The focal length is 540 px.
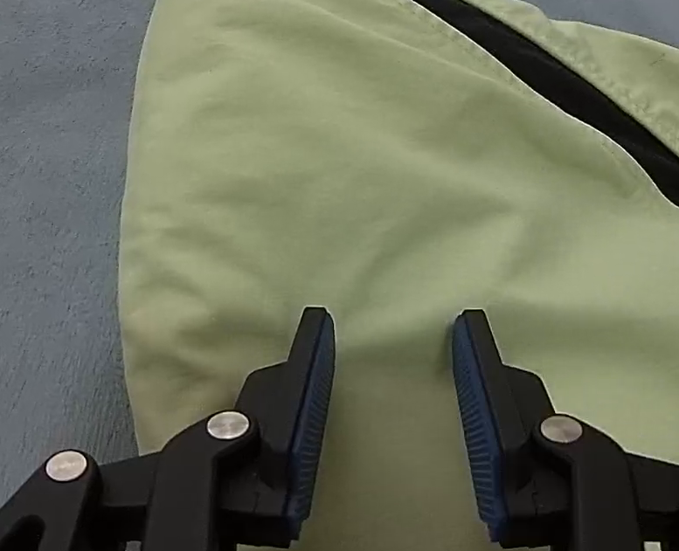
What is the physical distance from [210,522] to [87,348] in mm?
102

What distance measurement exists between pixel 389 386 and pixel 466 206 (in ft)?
0.16

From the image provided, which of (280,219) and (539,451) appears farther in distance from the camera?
(280,219)

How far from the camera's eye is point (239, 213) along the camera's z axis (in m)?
0.12

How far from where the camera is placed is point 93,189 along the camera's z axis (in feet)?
0.55

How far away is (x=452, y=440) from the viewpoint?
0.11 metres

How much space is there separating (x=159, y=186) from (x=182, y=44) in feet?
0.13

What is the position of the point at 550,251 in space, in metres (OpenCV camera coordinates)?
(0.054, -0.005, 0.131)

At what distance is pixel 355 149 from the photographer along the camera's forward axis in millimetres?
128

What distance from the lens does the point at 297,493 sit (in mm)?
76

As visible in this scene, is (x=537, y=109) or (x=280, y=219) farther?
(x=537, y=109)

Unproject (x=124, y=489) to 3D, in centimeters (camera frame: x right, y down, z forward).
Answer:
(-3.3, 3.4, 7.3)

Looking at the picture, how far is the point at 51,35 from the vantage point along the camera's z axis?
194 mm

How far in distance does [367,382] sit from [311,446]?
1.18 inches

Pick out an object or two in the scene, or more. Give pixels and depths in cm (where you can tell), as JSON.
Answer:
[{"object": "black band", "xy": [562, 90]}, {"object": "pale green garment", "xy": [387, 160], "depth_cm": 12.8}]

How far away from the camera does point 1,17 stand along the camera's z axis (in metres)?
0.20

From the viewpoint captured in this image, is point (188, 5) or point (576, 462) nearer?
point (576, 462)

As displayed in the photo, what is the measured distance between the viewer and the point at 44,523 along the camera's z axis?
60 millimetres
